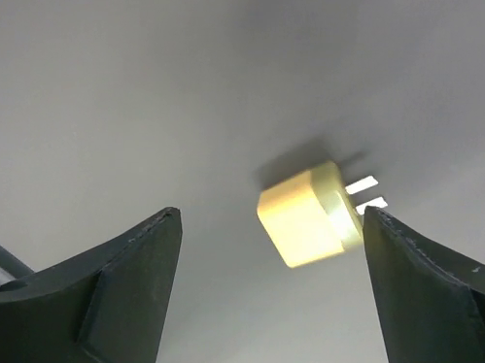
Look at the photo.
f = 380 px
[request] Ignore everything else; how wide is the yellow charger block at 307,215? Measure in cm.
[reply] 4.3
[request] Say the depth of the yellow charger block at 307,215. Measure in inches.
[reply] 7.2
